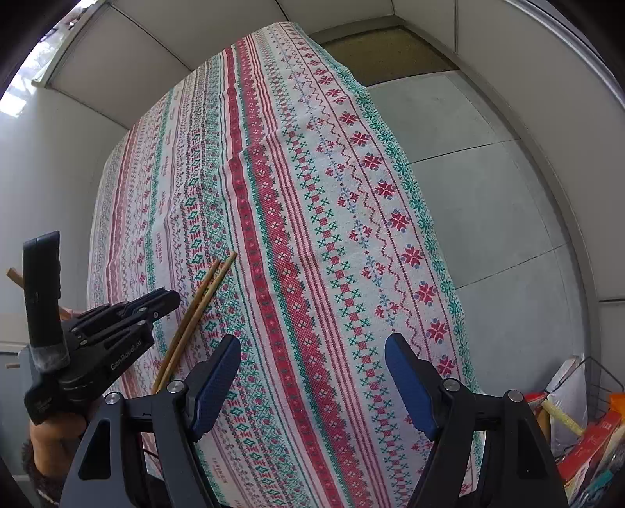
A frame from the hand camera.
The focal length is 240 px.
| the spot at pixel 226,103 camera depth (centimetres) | 26.7 |
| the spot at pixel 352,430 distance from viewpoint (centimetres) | 16.7 |
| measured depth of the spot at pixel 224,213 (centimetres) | 23.0 |
